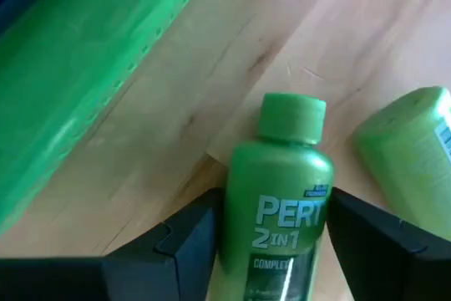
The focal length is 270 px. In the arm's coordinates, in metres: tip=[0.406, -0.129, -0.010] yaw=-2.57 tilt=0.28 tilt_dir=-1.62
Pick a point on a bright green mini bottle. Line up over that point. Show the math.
Bright green mini bottle: pixel (283, 201)
Going straight down, the gripper lands at: (277, 196)
Gap right in the picture ≈ -0.005 m, ignoring height (the point only appears right of the landing spot because of the viewpoint)
Gap up in the picture ≈ 0.007 m
Picture right, in the arm's axes = (cos(yaw), sin(yaw)) = (cos(-2.57), sin(-2.57)) = (-0.841, -0.541)
Picture up, in the arm's axes = (-sin(yaw), cos(yaw)) = (0.541, -0.841)
Move = gap right × picture right + gap up × picture up = -0.005 × (-0.841, -0.541) + 0.007 × (0.541, -0.841) = (0.008, -0.003) m
Goal = tip + move = (0.406, -0.129) + (0.008, -0.003) = (0.414, -0.132) m
Distance to move = √(0.008² + (-0.003)²) = 0.009 m
Lined up to begin with (within 0.02 m)? 0.009 < 0.02, so yes
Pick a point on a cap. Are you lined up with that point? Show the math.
Cap: pixel (293, 117)
Going straight down, the gripper lands at: (277, 196)
Gap right in the picture ≈ -0.001 m
Gap up in the picture ≈ 0.032 m
Picture right, in the arm's axes = (cos(yaw), sin(yaw)) = (cos(-2.57), sin(-2.57)) = (-0.841, -0.541)
Picture up, in the arm's axes = (-sin(yaw), cos(yaw)) = (0.541, -0.841)
Move = gap right × picture right + gap up × picture up = -0.001 × (-0.841, -0.541) + 0.032 × (0.541, -0.841) = (0.018, -0.026) m
Goal = tip + move = (0.406, -0.129) + (0.018, -0.026) = (0.424, -0.155) m
Distance to move = √(0.018² + (-0.026)²) = 0.032 m
Lined up (within 0.02 m)? 0.032 ≥ 0.02, so no
